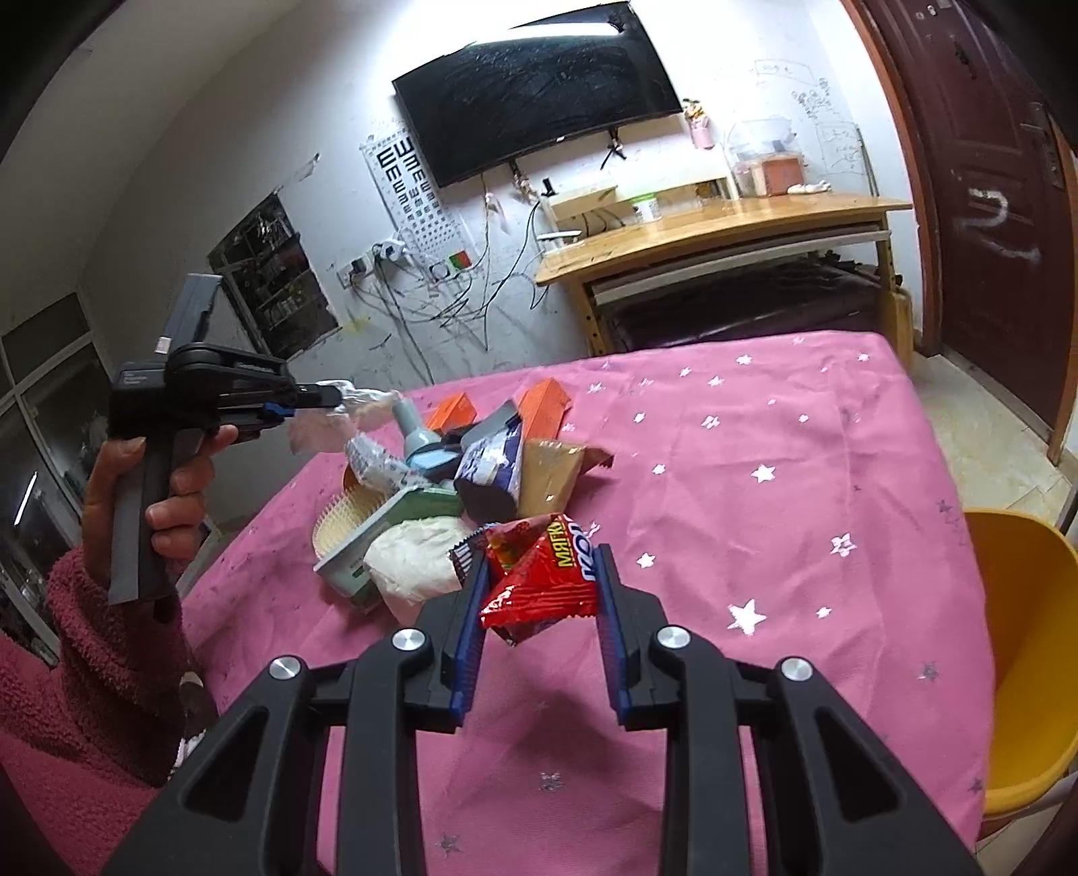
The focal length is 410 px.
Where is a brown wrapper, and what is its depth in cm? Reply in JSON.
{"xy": [552, 466], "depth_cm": 20.6}
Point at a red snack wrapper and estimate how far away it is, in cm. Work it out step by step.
Pixel: (548, 567)
Edges: (493, 585), (593, 570)
Size in pixels = sqrt((593 - 493)**2 + (585 - 570)**2) = 101 px
Real size ~ 2.7 cm
Depth = focal length * real size / size in pixels = 410 * 2.7 / 101 = 11.0 cm
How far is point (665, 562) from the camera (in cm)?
16.0
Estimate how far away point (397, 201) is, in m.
1.327
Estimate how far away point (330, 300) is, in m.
1.570
